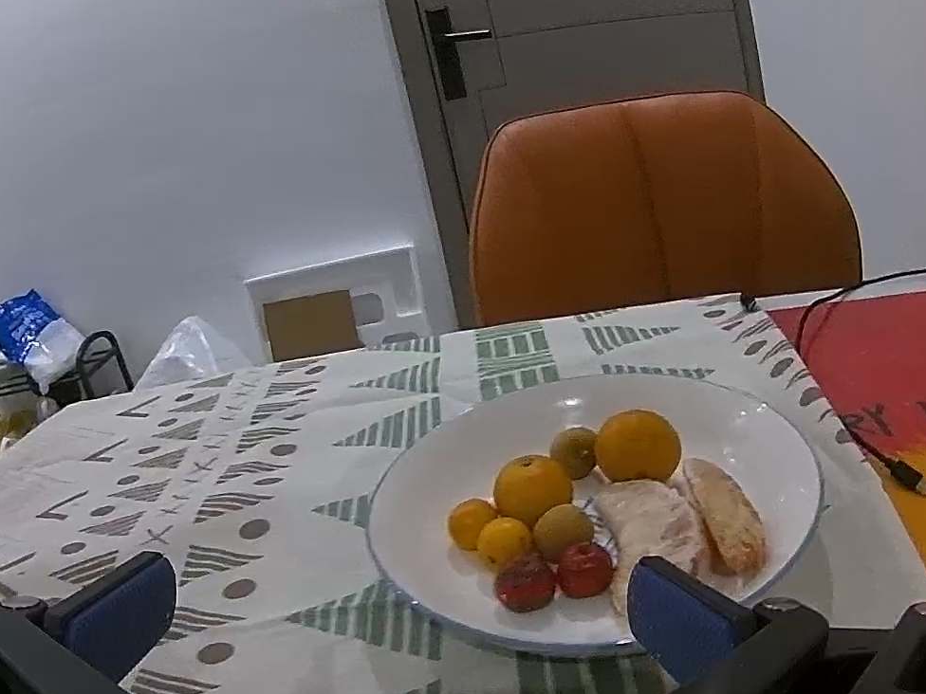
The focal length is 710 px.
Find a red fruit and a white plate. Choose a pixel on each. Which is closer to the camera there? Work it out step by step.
Red fruit: at (527, 583), depth ≈ 28.3 cm
White plate: at (733, 429), depth ≈ 33.0 cm
Compare the depths: 28.3 < 33.0
Answer: red fruit
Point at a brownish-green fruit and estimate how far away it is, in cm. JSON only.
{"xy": [575, 446], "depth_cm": 36.0}
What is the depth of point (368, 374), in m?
0.57
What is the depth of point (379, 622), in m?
0.31
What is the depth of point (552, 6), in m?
1.50
